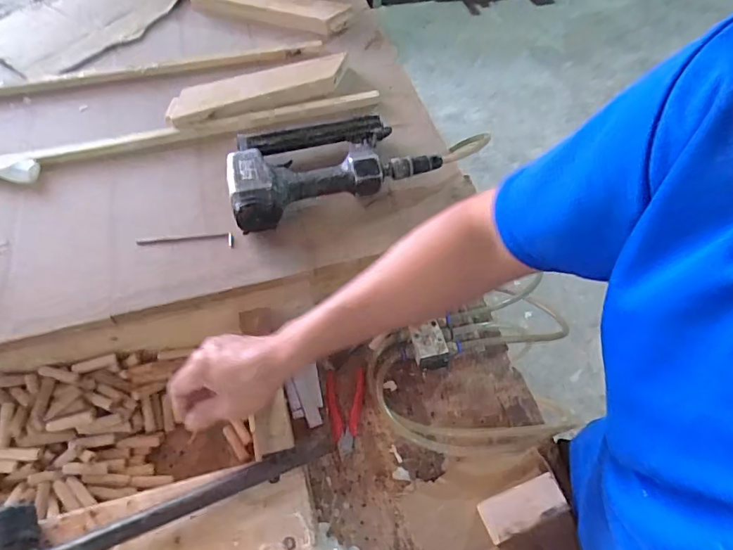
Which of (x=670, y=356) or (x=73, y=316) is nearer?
(x=670, y=356)

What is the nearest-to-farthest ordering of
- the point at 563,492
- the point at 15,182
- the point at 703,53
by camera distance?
the point at 703,53
the point at 563,492
the point at 15,182

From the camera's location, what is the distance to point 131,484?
556 mm

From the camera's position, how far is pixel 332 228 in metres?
0.650

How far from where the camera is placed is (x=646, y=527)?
12.48 inches

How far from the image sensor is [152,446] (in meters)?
0.582

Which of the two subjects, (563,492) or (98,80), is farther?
(98,80)

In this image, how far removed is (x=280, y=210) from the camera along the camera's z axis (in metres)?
0.597

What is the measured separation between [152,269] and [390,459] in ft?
1.208

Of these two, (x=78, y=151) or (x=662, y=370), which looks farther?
(x=78, y=151)

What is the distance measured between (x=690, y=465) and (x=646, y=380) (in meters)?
0.048

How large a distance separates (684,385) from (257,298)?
459 millimetres

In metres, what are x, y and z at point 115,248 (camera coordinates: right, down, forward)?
(-0.318, -0.033, 0.621)

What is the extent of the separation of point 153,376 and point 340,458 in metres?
0.257

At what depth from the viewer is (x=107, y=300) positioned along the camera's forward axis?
572mm

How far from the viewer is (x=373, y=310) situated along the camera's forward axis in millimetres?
445

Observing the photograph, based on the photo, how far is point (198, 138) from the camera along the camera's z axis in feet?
2.375

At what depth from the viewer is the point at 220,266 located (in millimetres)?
600

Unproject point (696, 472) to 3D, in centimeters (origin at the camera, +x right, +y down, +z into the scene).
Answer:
(17.7, 10.6, 26.3)

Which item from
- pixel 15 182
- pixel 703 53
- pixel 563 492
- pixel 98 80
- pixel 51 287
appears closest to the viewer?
pixel 703 53

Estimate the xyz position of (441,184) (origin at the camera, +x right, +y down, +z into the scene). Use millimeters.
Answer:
(103, -124, 672)

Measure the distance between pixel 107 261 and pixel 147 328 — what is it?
3.99 inches

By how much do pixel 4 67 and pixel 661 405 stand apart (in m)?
1.087
